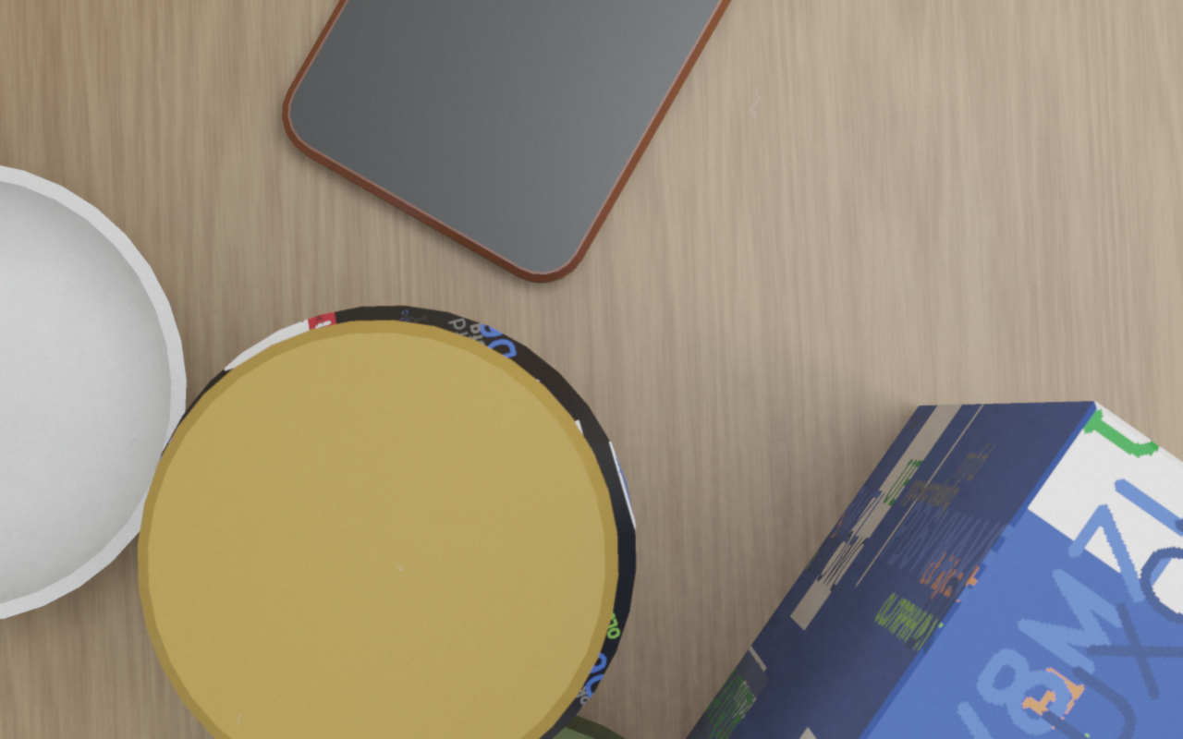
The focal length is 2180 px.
distance camera the jar near (x=386, y=537)
A: 15 cm
B: 72 cm
C: 33 cm
D: 156 cm
C
Checking: how far is point (x=229, y=623) from the jar near (x=386, y=537)? No need to be exact.
3 cm
So how far away from us is point (x=488, y=422) in this picture?
A: 247 cm
B: 65 cm
C: 33 cm
D: 127 cm
C
How far does the camera sit from point (x=639, y=417)?
A: 47 cm
B: 84 cm
C: 267 cm
D: 150 cm
A
Point (x=1119, y=732) from point (x=1042, y=332), distance?
A: 18 cm
B: 35 cm
C: 9 cm
D: 5 cm
A
how far away is point (x=1119, y=732) from the camera in this shot
A: 30 cm
B: 49 cm
A
farther from camera: point (x=1042, y=332) than point (x=942, y=575)?
A: No
B: Yes
B
